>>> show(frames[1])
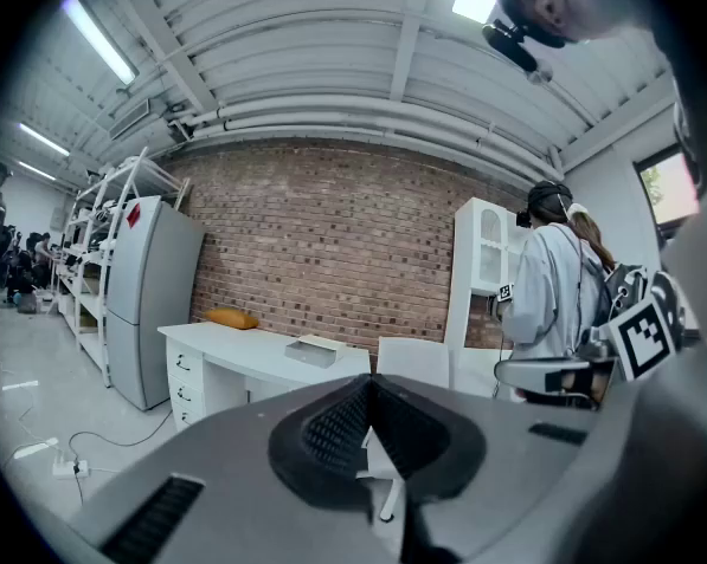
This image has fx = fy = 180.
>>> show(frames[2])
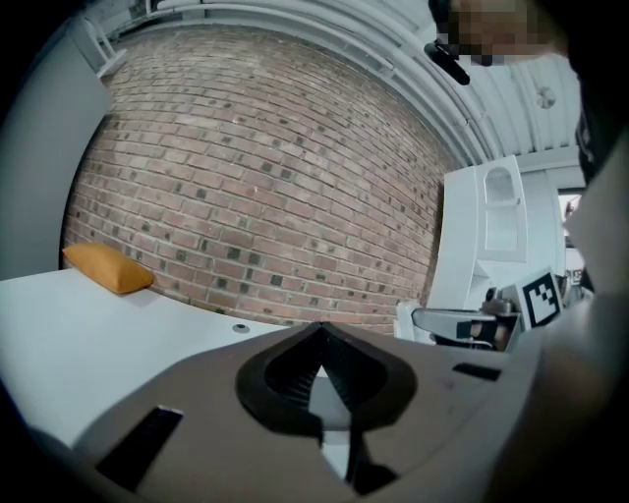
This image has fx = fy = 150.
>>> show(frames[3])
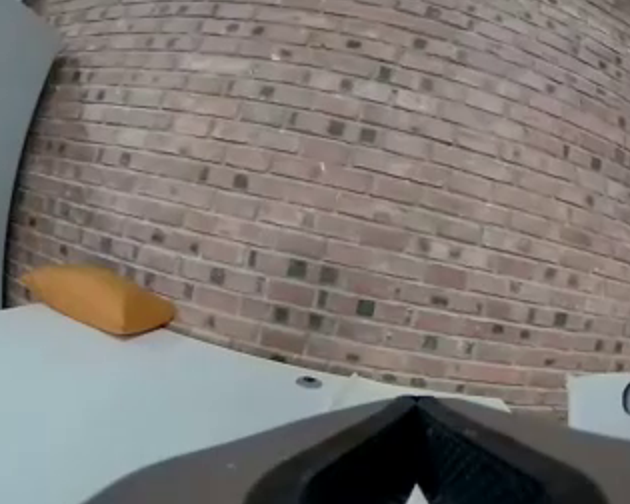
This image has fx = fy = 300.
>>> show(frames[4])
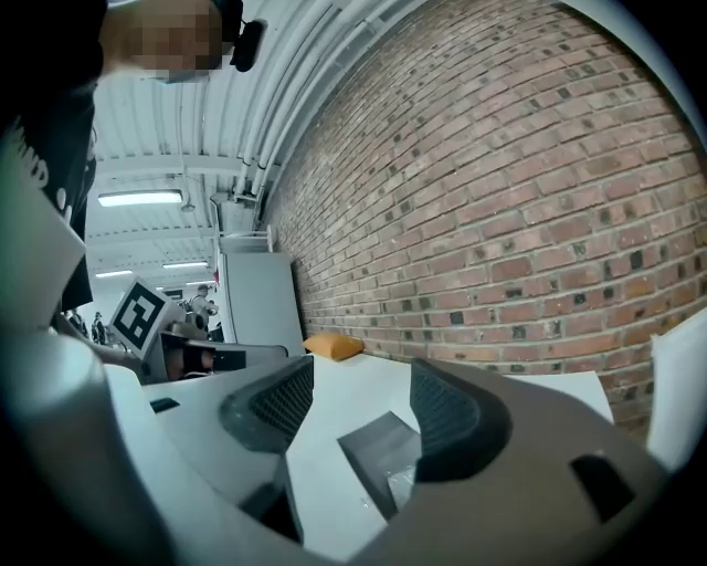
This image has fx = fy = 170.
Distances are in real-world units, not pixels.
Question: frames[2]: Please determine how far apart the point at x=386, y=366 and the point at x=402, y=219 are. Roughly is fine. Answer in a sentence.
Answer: Between the point at x=386, y=366 and the point at x=402, y=219, the distance is 3 ft.

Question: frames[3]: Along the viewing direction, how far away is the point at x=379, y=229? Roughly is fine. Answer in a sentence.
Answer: The distance from the camera to the point at x=379, y=229 is 2 ft.

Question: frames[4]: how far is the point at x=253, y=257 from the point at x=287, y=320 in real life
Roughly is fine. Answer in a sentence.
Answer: The point at x=287, y=320 and the point at x=253, y=257 sit about 2 ft from each other.

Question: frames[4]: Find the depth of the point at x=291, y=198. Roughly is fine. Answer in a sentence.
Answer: The camera sees the point at x=291, y=198 at a depth of 5 ft.

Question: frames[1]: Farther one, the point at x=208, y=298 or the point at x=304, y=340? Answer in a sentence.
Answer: Out of the point at x=208, y=298 and the point at x=304, y=340, the one further from the camera is the point at x=208, y=298.

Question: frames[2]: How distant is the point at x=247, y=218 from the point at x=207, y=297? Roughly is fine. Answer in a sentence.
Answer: The distance separating the point at x=207, y=297 and the point at x=247, y=218 is roughly 1 ft.

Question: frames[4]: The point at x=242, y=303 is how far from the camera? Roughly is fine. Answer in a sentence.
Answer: From where the picture was taken, the point at x=242, y=303 is about 3 ft away.

